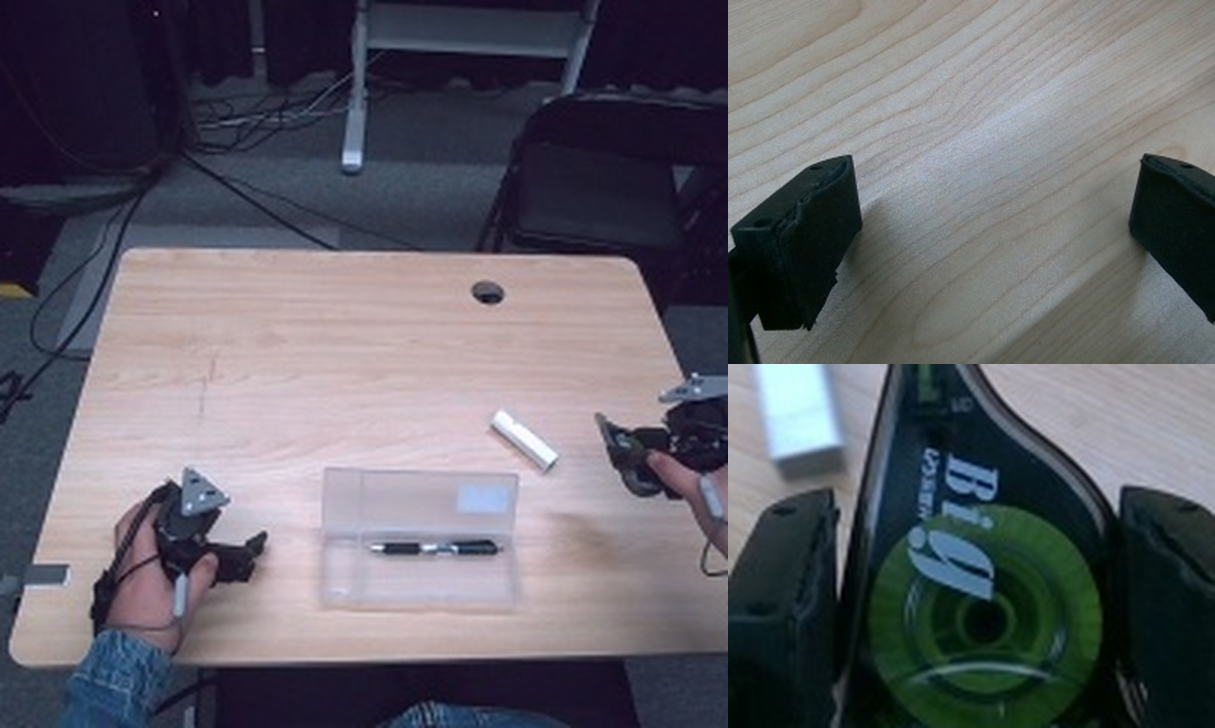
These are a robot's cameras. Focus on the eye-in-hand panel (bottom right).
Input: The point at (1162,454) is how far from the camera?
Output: About 0.213 m.
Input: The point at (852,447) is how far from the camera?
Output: About 0.206 m.
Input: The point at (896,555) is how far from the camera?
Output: About 0.093 m.
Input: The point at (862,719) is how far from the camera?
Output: About 0.092 m.
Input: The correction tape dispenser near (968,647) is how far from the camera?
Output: About 0.092 m.
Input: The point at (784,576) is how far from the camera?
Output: About 0.078 m.
